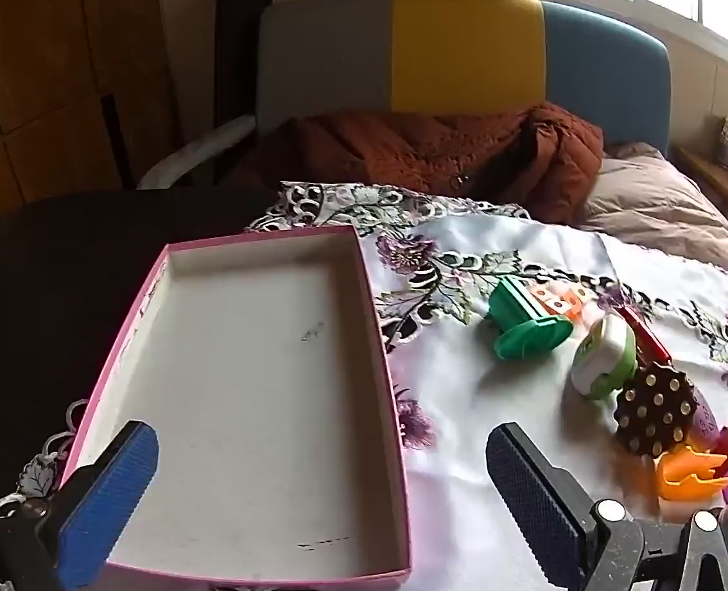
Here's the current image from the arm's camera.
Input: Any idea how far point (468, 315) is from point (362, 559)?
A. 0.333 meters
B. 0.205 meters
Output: B
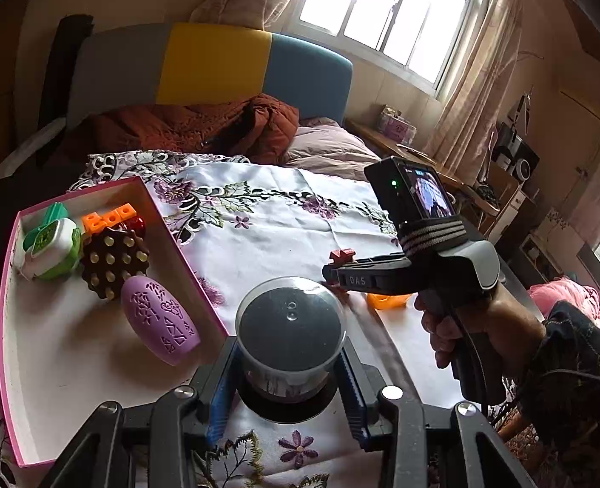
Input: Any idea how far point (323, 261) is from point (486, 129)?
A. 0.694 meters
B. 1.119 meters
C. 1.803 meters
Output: C
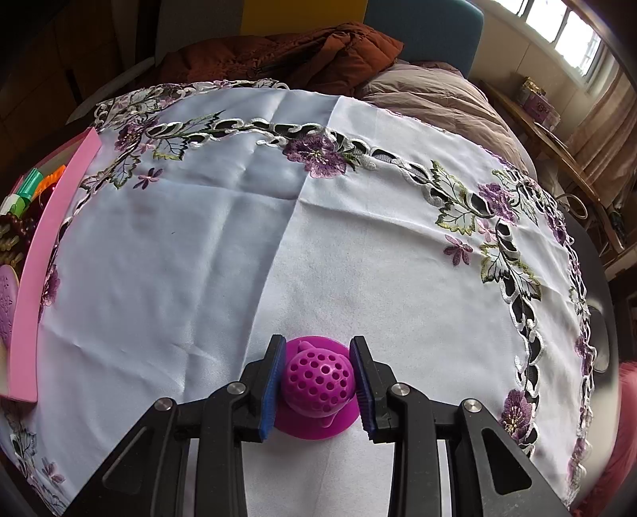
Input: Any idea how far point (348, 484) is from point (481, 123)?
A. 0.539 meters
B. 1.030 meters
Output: A
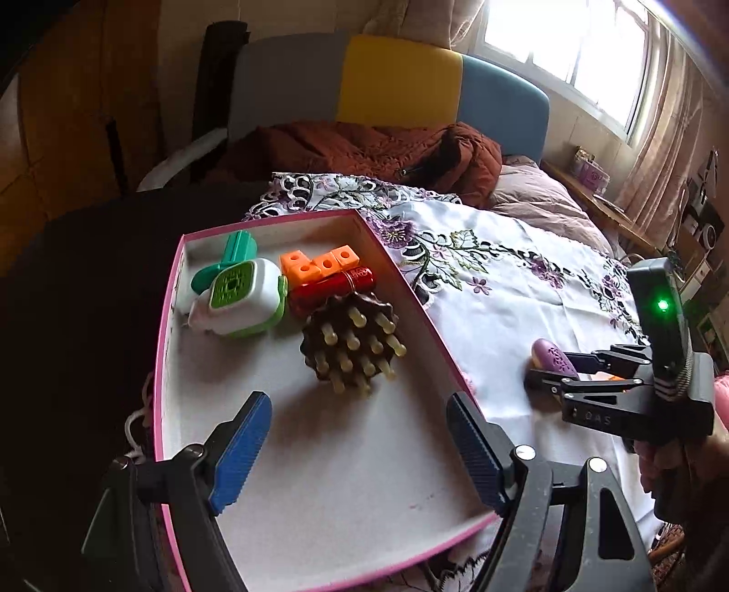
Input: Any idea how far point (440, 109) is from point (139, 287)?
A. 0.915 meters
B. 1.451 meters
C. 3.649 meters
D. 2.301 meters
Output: A
